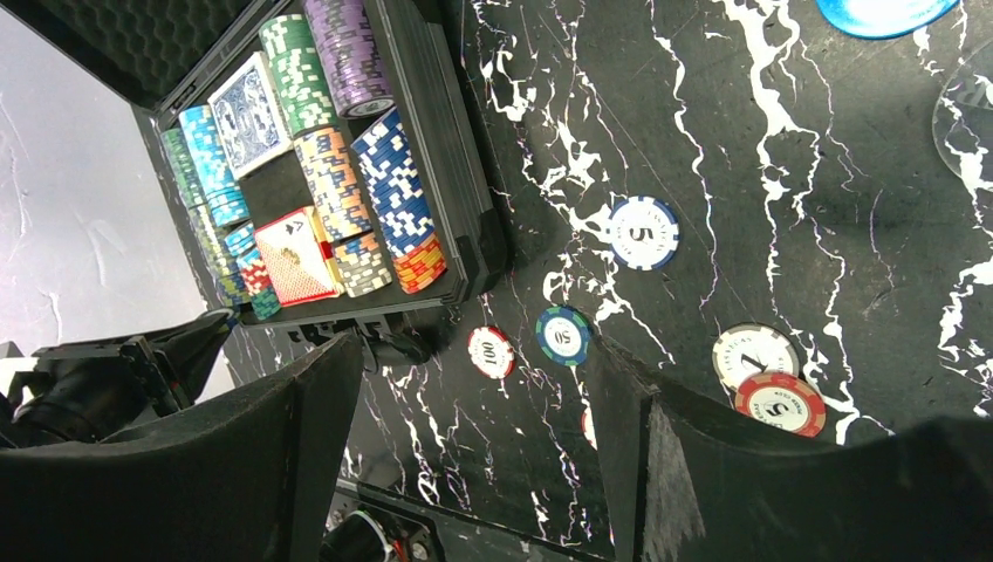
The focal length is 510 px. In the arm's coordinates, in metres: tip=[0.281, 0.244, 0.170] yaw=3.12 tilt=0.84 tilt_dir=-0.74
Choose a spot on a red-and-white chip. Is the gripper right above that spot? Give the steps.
Red-and-white chip: pixel (491, 351)
Spot straight below the gripper: (668, 238)
Gap right in the image ≈ -0.117 m
Gap up in the image ≈ -0.105 m
Image right, in the arm's axes = (cos(yaw), sin(yaw)) = (cos(3.12), sin(3.12)) = (-1.000, 0.022)
Image up, in the arm's axes = (-sin(yaw), cos(yaw)) = (-0.022, -1.000)
Move = gap right × image right + gap up × image up = -0.117 × (-1.000, 0.022) + (-0.105) × (-0.022, -1.000) = (0.119, 0.102) m
Target = tip + move = (0.281, 0.244) + (0.119, 0.102) = (0.400, 0.346) m
Length of the move = √(0.119² + 0.102²) = 0.157 m
Lined up (within 0.02 m)? 0.157 ≥ 0.02, so no
